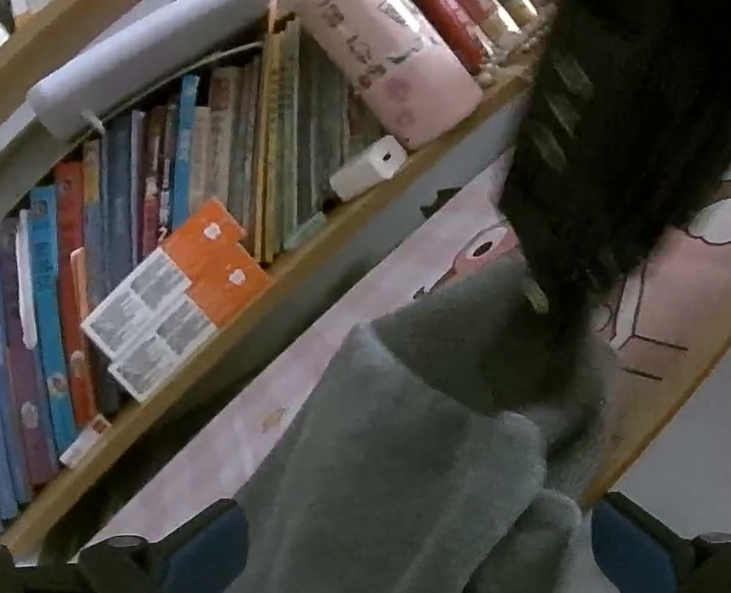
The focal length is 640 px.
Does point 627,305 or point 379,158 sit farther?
point 379,158

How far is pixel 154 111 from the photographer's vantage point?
0.506 m

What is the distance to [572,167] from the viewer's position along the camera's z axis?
0.113 meters

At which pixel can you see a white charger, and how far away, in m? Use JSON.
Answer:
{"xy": [366, 168], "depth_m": 0.501}

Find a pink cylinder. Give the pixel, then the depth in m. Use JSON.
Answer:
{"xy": [396, 52], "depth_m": 0.481}

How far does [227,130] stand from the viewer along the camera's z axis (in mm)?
541

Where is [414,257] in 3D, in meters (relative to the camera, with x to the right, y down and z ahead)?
(0.034, -0.027, 0.440)

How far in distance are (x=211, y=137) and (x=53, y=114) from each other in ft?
0.489

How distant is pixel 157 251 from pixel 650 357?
0.382 meters

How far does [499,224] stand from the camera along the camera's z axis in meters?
0.384

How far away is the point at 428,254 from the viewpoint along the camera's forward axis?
42.6cm

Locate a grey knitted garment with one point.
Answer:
[406, 489]

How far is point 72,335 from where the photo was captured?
51.3 centimetres

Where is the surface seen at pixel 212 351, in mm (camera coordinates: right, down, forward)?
(-119, 41, 484)

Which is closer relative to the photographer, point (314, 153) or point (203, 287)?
point (203, 287)

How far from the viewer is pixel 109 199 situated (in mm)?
515

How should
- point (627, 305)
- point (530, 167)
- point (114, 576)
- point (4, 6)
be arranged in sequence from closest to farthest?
point (114, 576), point (530, 167), point (627, 305), point (4, 6)

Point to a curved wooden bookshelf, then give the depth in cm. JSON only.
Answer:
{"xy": [308, 258], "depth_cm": 50.0}

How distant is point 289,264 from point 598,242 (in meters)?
0.403

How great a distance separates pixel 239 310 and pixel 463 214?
187 millimetres

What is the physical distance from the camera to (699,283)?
0.672ft
